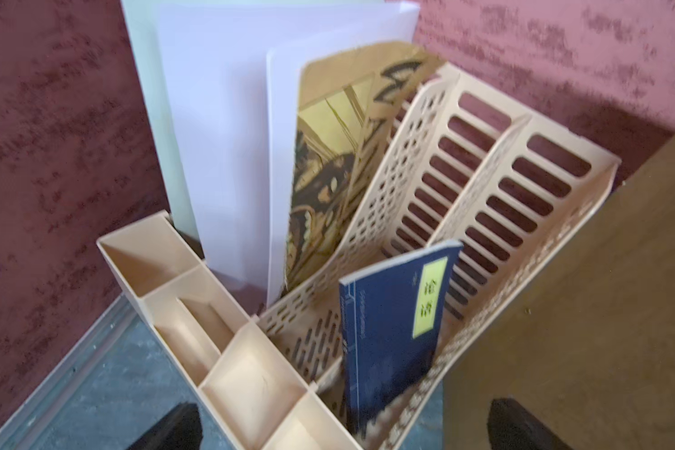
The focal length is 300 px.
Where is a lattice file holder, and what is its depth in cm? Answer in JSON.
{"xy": [449, 180], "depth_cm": 37.2}
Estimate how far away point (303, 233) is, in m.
0.29
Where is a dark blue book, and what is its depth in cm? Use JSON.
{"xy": [392, 295], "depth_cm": 28.2}
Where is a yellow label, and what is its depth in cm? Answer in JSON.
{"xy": [434, 269], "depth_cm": 29.8}
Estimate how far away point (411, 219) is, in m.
0.43
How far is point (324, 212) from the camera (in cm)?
31.0
